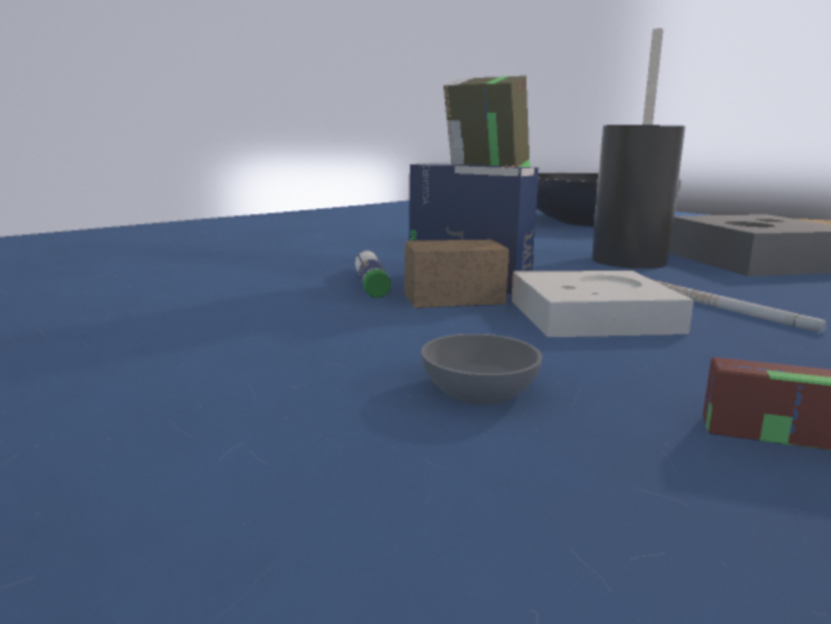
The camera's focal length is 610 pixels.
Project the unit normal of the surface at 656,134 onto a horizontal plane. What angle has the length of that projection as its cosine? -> 0°
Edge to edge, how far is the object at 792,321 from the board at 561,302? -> 1.2 inches
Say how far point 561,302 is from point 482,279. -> 2.8 inches
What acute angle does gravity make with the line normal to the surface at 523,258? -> 90°
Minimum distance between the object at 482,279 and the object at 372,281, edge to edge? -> 0.4 inches
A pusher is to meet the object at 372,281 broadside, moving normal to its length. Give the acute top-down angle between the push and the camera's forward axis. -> 80°
